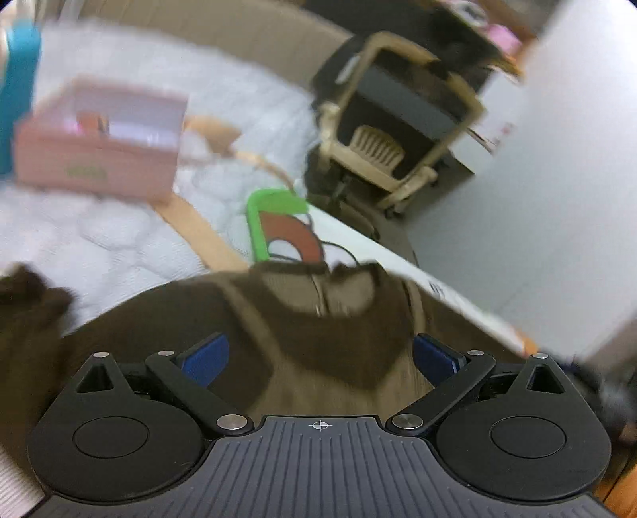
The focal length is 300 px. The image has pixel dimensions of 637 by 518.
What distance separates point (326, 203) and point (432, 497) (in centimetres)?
136.0

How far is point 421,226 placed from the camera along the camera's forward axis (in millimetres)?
1793

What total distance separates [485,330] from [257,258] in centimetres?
34.9

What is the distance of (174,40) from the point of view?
3.036 ft

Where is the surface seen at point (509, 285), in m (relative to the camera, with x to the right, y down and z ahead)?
(0.761, 0.085, 1.015)

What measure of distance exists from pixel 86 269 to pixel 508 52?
215.0cm

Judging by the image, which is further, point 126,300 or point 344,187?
point 344,187

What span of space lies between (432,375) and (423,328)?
197 mm

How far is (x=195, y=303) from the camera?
0.691 feet

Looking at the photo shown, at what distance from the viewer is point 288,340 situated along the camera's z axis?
0.23 metres

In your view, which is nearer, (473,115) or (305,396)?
(305,396)

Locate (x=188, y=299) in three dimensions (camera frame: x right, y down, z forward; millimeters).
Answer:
(-99, 27, 211)

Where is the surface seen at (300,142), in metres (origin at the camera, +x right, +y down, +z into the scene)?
(-0.041, -0.273, 0.632)

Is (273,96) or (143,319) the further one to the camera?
(273,96)

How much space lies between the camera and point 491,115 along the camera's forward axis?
1311 millimetres

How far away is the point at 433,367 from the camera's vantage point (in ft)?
0.38

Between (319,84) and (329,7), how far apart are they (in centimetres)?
83.1

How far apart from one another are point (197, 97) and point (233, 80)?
29.5cm

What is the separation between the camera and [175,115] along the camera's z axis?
349mm

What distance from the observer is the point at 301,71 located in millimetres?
1081

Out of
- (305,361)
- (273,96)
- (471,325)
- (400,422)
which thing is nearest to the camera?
(400,422)

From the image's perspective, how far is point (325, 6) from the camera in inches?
45.48

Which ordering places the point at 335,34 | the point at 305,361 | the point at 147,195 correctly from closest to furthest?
the point at 305,361, the point at 147,195, the point at 335,34
